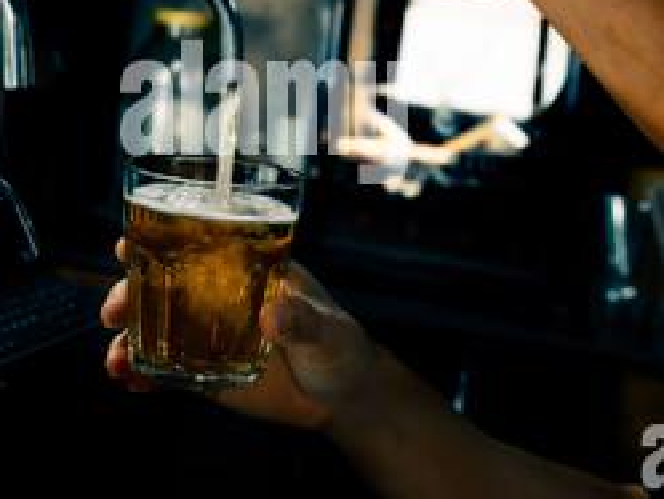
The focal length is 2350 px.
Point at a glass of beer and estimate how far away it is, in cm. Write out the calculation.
Pixel: (204, 265)
Endpoints: (188, 382), (214, 158)
Size in pixels = sqrt((214 - 188)^2 + (382 - 158)^2) = 226 px
True size: about 11.6 cm
Depth = focal length * true size / size in pixels = 2350 * 11.6 / 226 = 120.6 cm
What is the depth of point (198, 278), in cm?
119.7
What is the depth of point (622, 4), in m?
1.20
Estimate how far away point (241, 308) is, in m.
1.21
